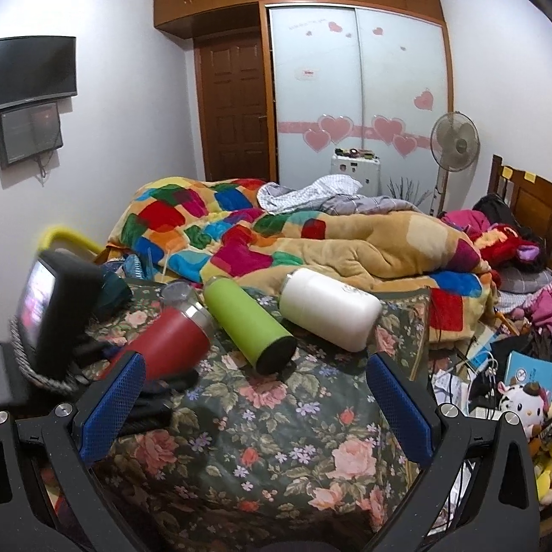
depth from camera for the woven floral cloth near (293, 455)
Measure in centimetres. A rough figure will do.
25 cm

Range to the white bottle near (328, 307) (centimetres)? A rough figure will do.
33 cm

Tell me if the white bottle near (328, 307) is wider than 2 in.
Yes

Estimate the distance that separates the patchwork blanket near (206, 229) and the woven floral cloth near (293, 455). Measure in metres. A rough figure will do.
0.84 m

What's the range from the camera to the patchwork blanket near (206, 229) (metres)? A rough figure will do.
0.96 m

